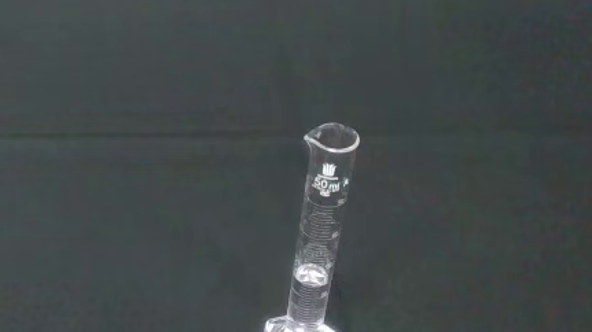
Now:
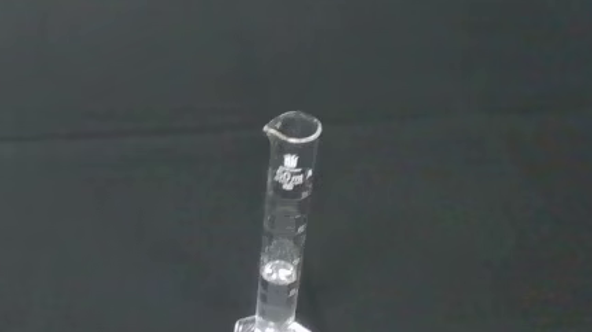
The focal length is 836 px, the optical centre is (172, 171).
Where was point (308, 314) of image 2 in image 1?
[337, 317]
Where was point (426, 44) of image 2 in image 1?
[459, 60]
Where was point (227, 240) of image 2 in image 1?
[259, 242]
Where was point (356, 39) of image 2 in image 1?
[391, 52]
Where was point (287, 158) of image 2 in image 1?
[326, 167]
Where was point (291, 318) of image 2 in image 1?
[321, 320]
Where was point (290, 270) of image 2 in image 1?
[322, 274]
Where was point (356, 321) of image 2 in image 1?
[382, 325]
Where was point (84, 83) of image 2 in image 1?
[125, 85]
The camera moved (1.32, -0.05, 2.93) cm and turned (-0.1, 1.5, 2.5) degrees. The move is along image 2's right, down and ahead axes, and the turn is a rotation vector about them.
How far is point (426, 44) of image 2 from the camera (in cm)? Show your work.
In image 1: (459, 60)
Lens distortion: small
Corrected for the turn = (459, 60) rotated by (0.1, -1.5, -2.5) degrees = (430, 48)
Parallax in x = 430 - 426 = 4 px, too small to triangulate
Estimated depth ≈ 89.1 cm
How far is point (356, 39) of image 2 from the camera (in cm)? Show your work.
In image 1: (391, 52)
Lens distortion: small
Corrected for the turn = (391, 52) rotated by (0.1, -1.5, -2.5) degrees = (362, 42)
Parallax in x = 362 - 356 = 6 px, too small to triangulate
Estimated depth ≈ 89.9 cm
